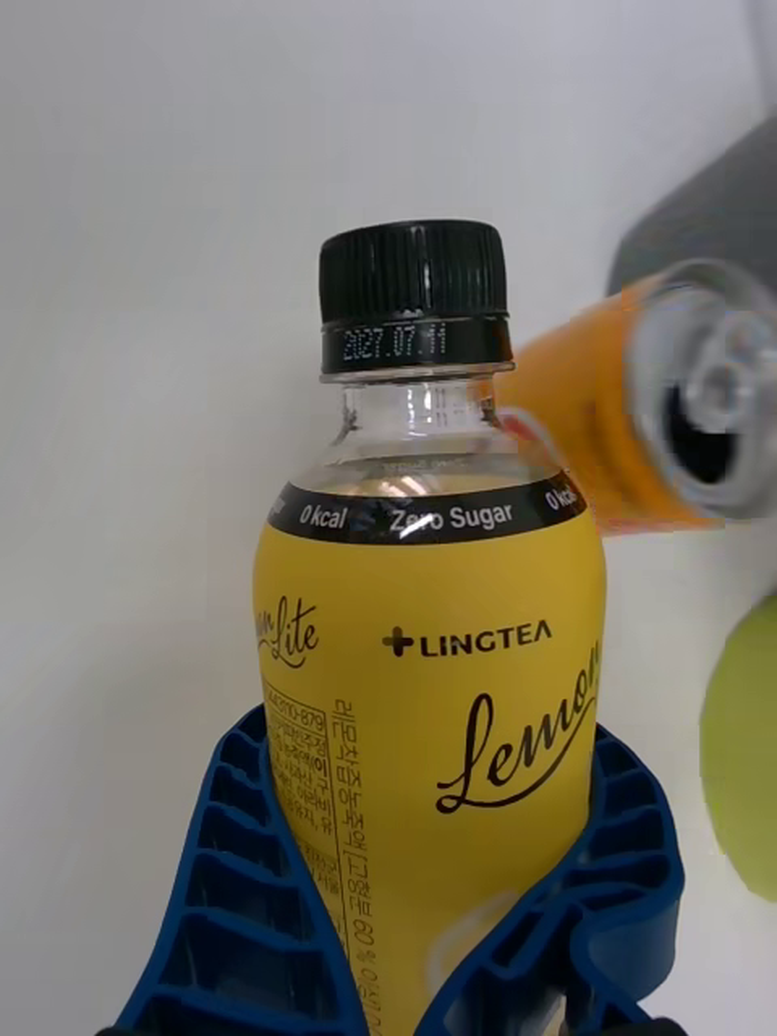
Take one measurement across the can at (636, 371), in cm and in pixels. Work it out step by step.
True size ~ 5.0 cm
Endpoints: (636, 282), (636, 531)
Size in pixels = 531 - 282 = 249 px
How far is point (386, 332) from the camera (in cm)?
13.4
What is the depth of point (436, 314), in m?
0.132
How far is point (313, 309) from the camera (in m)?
0.231
